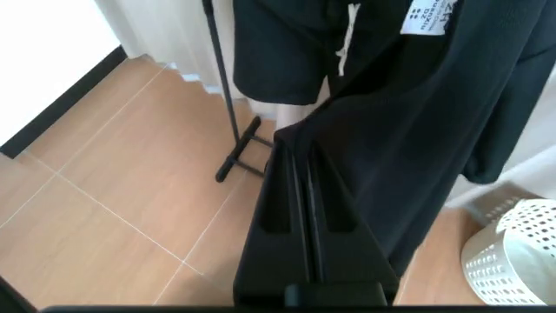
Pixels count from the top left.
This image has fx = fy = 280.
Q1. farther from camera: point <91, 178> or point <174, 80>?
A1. point <174, 80>

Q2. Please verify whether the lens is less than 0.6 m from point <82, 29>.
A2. no

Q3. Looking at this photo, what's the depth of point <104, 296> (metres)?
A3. 1.16 m

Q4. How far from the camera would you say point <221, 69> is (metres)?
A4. 1.01 m

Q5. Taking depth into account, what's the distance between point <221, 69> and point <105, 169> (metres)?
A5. 0.88 m

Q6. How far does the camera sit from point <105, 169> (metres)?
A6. 1.44 m

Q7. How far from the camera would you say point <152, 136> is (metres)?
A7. 1.54 m

